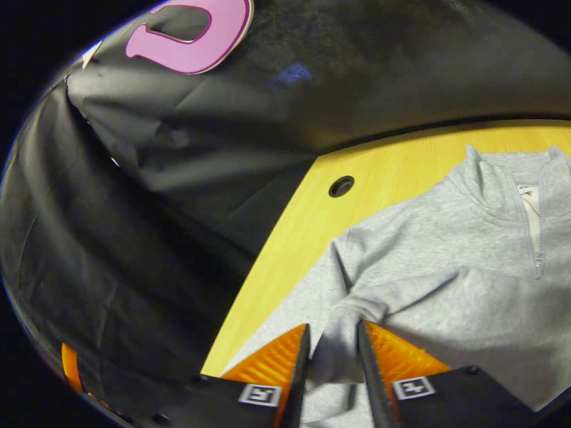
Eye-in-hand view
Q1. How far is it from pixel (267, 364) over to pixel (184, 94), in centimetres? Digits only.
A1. 49.0

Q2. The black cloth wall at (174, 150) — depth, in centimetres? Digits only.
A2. 49.5

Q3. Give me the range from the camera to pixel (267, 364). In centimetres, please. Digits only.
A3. 8.0

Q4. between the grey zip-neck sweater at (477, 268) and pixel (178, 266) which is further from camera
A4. pixel (178, 266)

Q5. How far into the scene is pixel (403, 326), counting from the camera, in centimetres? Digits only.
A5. 12.8

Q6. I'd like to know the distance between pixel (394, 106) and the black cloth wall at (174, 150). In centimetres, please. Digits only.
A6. 49.8

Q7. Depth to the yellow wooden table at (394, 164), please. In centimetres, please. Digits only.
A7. 31.0

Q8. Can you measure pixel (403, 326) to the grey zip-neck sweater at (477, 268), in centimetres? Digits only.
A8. 8.4

